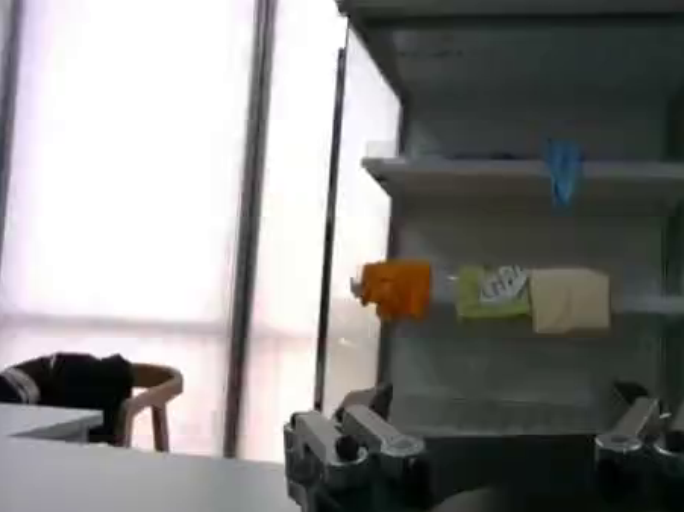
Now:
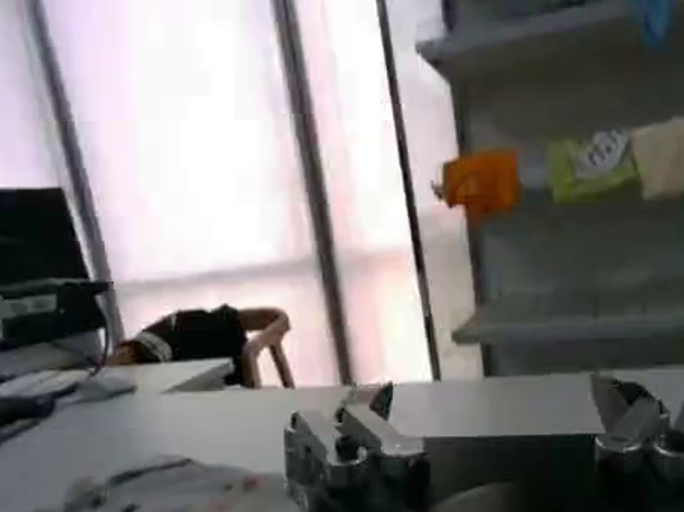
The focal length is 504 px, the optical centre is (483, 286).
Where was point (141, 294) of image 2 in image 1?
[26, 327]
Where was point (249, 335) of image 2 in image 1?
[134, 391]
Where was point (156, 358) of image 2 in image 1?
[19, 398]
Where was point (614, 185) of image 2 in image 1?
[511, 313]
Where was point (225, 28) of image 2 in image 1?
[199, 98]
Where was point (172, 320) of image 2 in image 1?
[50, 361]
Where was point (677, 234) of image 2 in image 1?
[567, 366]
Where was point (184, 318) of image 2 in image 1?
[65, 361]
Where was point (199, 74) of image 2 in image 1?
[161, 132]
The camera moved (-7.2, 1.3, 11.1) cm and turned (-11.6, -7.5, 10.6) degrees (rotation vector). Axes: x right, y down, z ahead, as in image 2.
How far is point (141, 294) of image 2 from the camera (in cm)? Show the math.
Match in image 1: (26, 327)
Lens distortion: too large to triangulate
Depth by eye ≈ 233.3 cm
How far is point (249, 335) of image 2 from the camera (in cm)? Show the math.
Match in image 1: (134, 391)
Lens distortion: small
With the camera's turn undone = (134, 391) rotated by (11.6, 7.5, -10.6) degrees = (246, 334)
Disparity in x = 246 - 249 = -3 px, too small to triangulate
Depth by eye ≈ 202.2 cm
